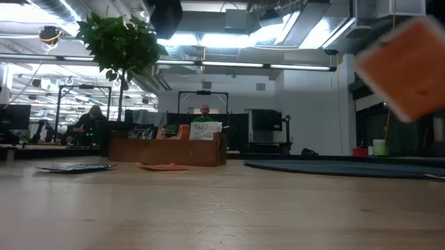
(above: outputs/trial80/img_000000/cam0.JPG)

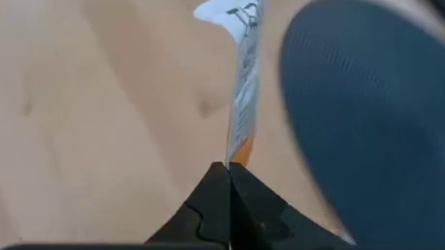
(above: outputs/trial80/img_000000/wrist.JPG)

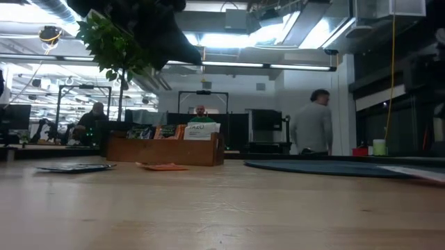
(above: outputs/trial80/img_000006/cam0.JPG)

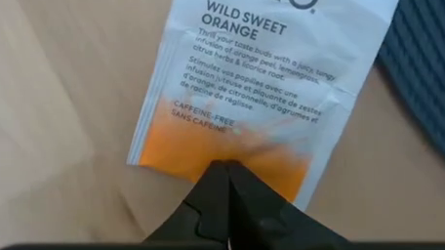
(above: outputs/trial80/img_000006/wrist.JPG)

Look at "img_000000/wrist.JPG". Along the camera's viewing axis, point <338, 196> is 25.9 cm out.
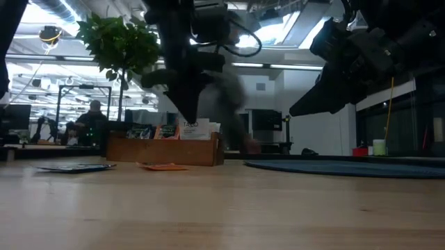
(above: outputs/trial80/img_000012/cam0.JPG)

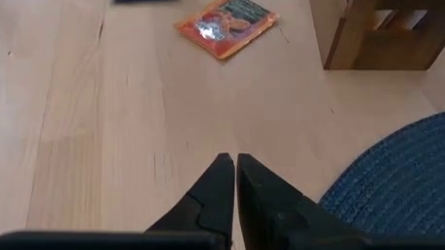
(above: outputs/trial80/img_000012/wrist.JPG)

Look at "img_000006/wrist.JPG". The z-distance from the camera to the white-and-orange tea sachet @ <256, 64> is 9.9 cm.
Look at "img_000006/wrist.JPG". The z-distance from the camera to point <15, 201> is 10.6 cm.
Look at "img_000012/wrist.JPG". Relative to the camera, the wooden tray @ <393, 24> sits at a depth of 22.3 cm.
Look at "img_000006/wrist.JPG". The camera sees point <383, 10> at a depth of 9.9 cm.
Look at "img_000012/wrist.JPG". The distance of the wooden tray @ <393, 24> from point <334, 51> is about 4.1 cm.
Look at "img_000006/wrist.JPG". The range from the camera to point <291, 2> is 9.6 cm.
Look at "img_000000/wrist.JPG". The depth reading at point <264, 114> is 26.8 cm.
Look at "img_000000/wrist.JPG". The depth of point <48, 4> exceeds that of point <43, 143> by 4.6 cm.
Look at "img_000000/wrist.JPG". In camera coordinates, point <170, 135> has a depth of 22.3 cm.
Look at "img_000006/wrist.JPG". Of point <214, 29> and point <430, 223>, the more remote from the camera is point <430, 223>.
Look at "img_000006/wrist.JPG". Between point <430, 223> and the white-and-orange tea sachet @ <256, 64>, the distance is 8.6 cm.
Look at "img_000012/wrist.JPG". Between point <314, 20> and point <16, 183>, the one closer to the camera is point <16, 183>.
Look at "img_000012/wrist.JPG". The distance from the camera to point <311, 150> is 21.3 cm.
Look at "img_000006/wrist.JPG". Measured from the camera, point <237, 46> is 9.8 cm away.
